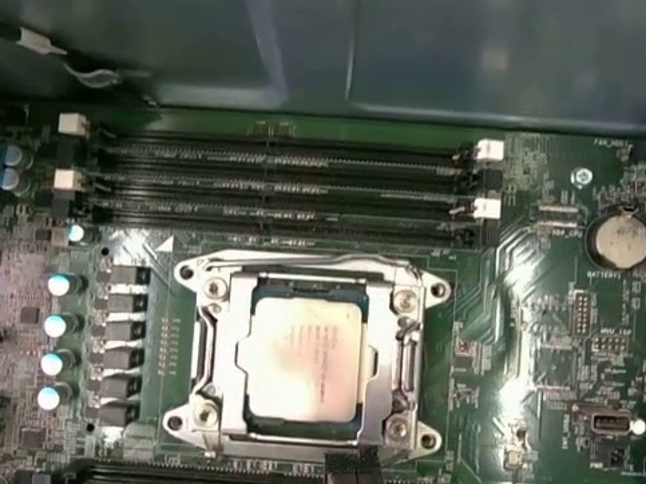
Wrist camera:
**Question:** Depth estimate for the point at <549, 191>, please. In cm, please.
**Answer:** 20.1 centimetres.

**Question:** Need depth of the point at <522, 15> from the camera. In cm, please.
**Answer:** 12.9 centimetres.

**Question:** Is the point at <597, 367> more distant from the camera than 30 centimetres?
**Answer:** No.

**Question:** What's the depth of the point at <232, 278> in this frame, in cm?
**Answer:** 19.2 centimetres.

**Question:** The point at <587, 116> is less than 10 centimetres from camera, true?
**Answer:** No.

